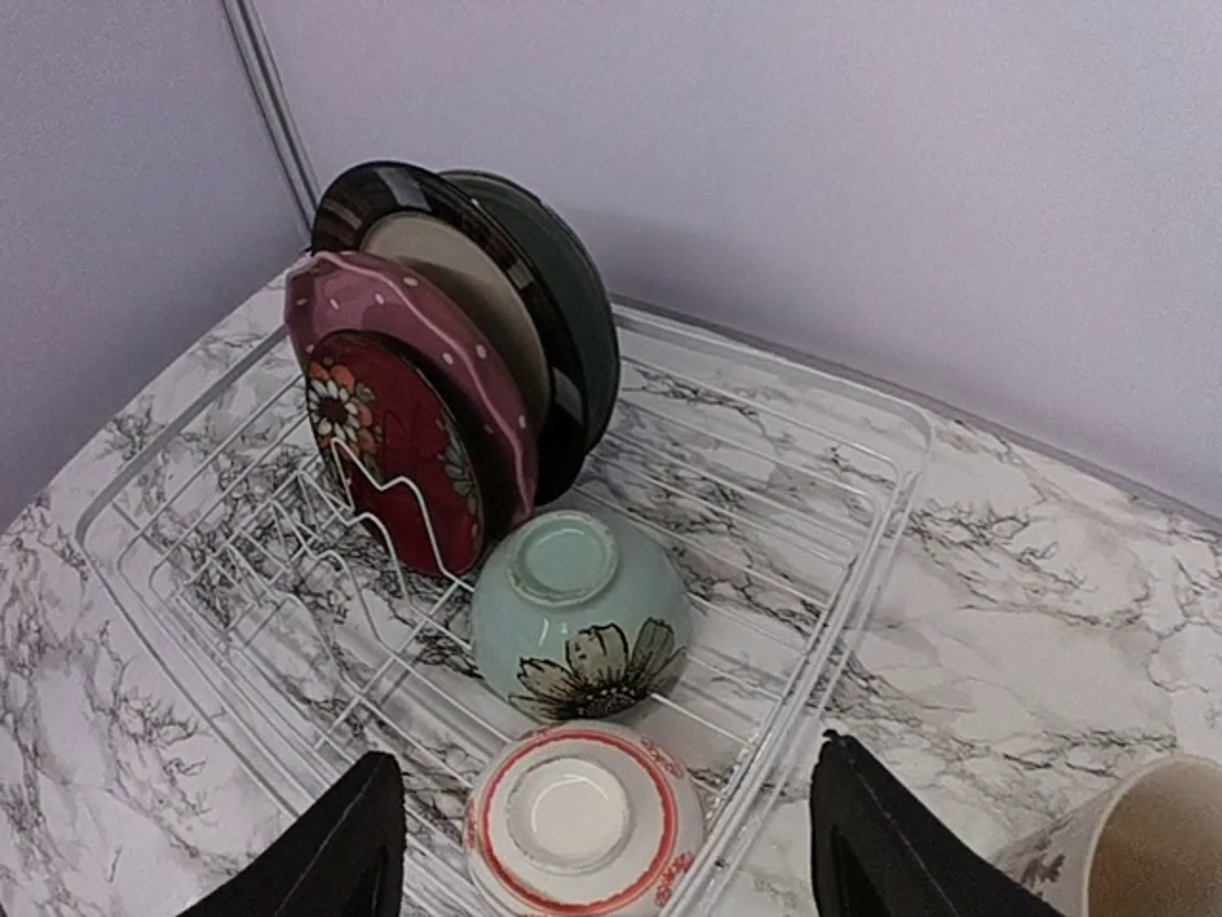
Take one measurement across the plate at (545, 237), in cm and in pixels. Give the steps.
Real size: about 13.2 cm
Opposite edges: (493, 174), (614, 400)
Size in pixels = sqrt((614 - 493)^2 + (400 - 174)^2) = 256 px
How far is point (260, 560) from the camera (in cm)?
43.0
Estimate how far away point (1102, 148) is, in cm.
26.7
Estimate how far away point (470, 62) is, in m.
0.487
